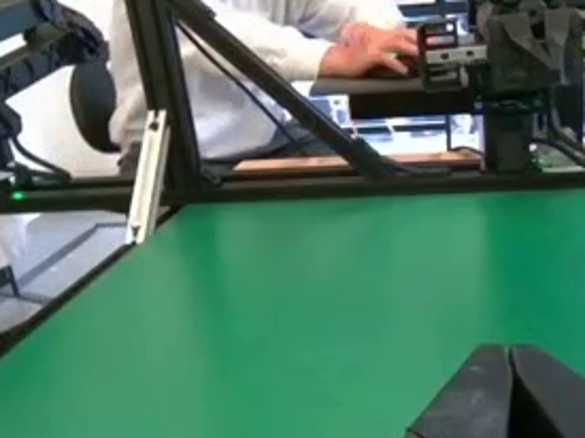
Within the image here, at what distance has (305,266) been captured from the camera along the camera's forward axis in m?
0.628

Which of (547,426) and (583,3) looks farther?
(583,3)

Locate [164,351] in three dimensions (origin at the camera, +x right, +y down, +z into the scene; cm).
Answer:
(-8.8, 9.5, 51.9)

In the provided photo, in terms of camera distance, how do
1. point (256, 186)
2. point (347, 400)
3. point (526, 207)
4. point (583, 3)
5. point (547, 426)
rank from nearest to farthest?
point (547, 426) → point (347, 400) → point (583, 3) → point (526, 207) → point (256, 186)

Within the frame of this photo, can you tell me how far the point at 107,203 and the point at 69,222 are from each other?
0.198 ft

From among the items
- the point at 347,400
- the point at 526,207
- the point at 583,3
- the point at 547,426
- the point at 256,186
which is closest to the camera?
the point at 547,426

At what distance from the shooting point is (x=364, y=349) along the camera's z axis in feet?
1.557

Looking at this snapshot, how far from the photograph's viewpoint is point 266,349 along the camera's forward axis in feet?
1.632

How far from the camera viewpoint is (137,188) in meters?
0.809

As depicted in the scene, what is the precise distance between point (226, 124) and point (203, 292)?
1.123 ft

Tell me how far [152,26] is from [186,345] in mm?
432

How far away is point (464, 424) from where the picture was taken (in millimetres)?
73

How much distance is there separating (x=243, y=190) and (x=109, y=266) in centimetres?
19.5

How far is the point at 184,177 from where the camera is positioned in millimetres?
861

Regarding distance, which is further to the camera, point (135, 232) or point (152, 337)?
point (135, 232)

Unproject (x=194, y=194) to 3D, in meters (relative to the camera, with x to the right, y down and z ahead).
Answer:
(-0.110, -0.028, 0.863)

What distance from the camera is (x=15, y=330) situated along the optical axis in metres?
0.595

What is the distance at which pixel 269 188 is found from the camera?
0.830 meters

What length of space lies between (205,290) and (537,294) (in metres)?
0.278

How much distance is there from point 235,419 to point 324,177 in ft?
1.463

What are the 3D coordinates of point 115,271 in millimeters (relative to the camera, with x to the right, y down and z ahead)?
(-157, 49, 686)

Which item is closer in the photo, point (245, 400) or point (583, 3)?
point (245, 400)

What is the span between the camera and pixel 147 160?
0.822 meters
